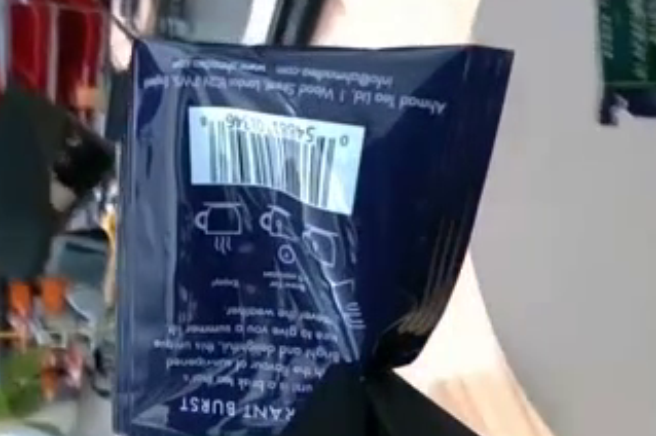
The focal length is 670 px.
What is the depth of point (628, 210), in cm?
29.4
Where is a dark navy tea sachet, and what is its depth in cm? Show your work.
Pixel: (297, 239)
Endpoints: (120, 259), (459, 263)
Apparent span = √((459 − 120)² + (263 − 259)²) = 339 px
Physical span ≈ 5.6 cm
Depth = focal length × physical span ÷ apparent span = 670 × 5.6 ÷ 339 = 11.1 cm
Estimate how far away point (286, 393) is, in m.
0.108
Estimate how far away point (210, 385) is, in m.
0.111
